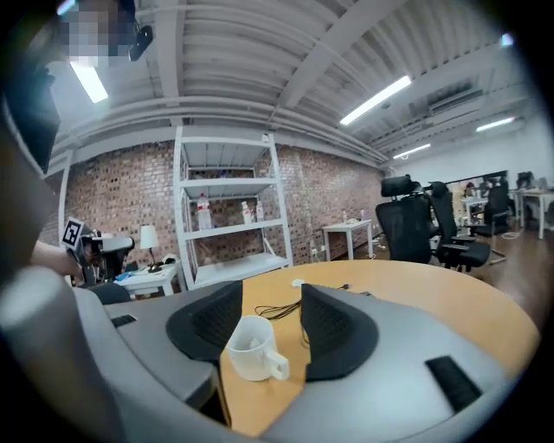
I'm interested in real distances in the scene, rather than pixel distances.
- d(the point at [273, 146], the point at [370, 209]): 10.5ft
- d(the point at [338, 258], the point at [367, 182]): 8.0ft
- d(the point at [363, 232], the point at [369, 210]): 2.3ft
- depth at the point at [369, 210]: 10.2ft
